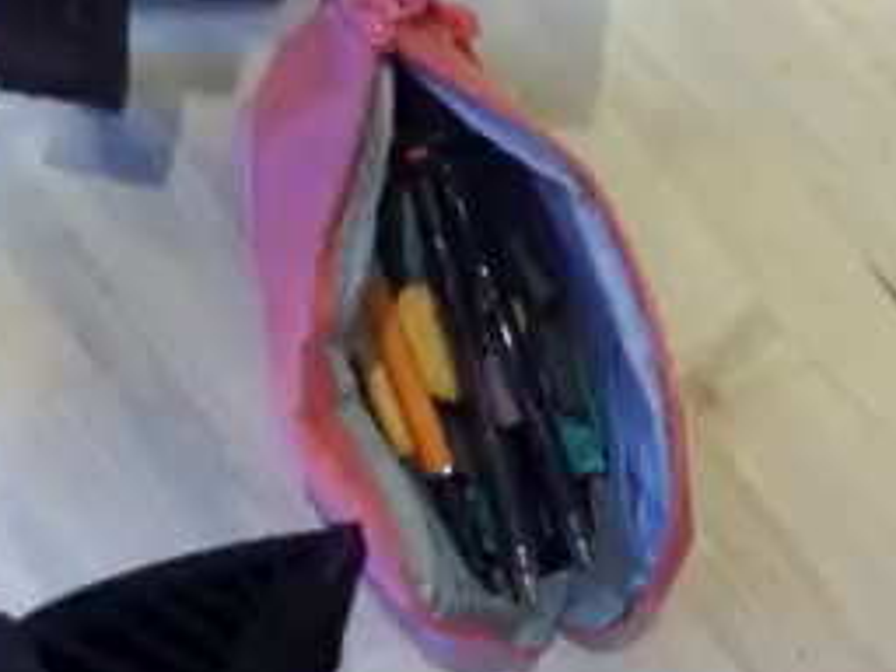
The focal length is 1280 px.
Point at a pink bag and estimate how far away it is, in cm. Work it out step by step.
Position in the image: (386, 33)
Endpoints: (276, 372), (628, 255)
Size in pixels = sqrt((628 - 276)^2 + (372 - 255)^2) = 371 px
Physical size: about 10.5 cm
Distance = focal length * physical size / size in pixels = 1280 * 10.5 / 371 = 36.2 cm
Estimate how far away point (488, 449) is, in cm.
39.7
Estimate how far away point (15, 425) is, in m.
0.412
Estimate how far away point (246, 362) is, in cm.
42.9
